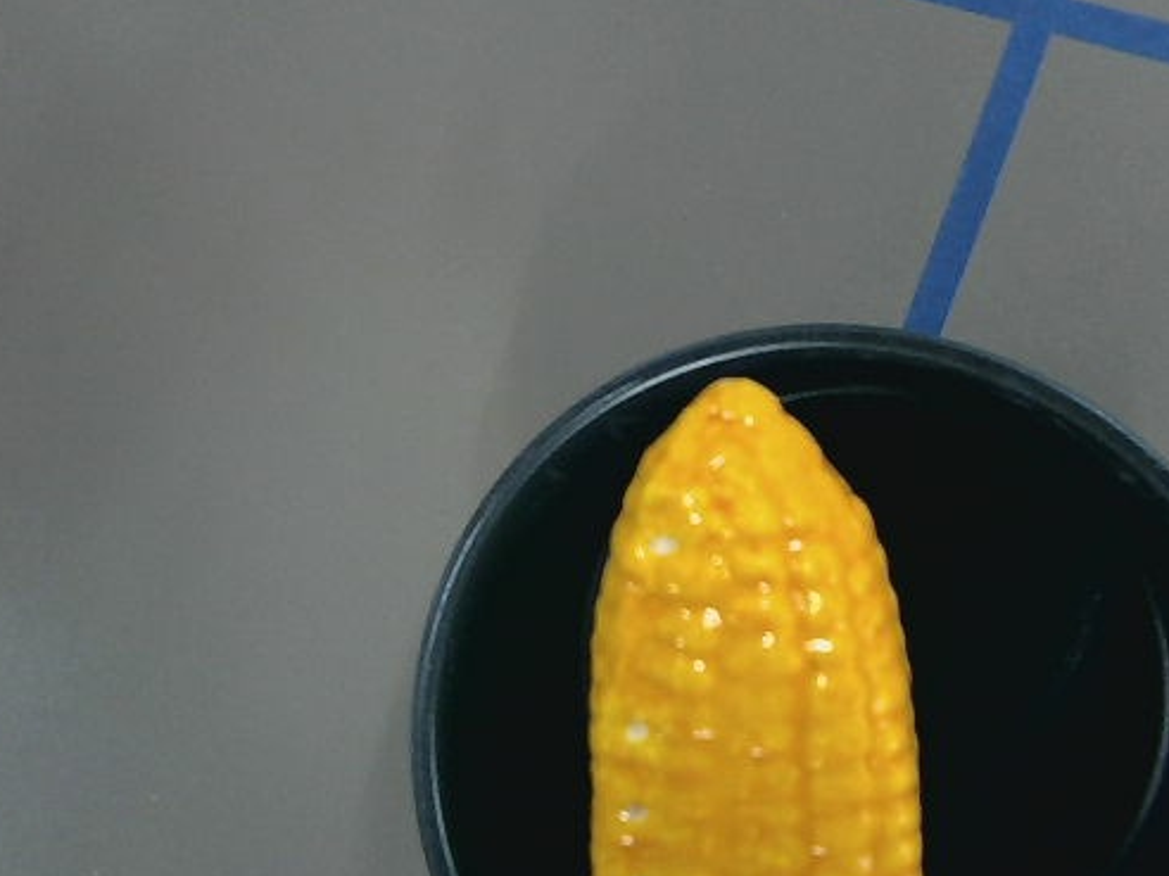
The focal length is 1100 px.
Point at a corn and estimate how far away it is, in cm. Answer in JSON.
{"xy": [752, 687], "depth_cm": 18.2}
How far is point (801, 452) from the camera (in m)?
0.198
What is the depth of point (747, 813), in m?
0.180
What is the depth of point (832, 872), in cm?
17.8
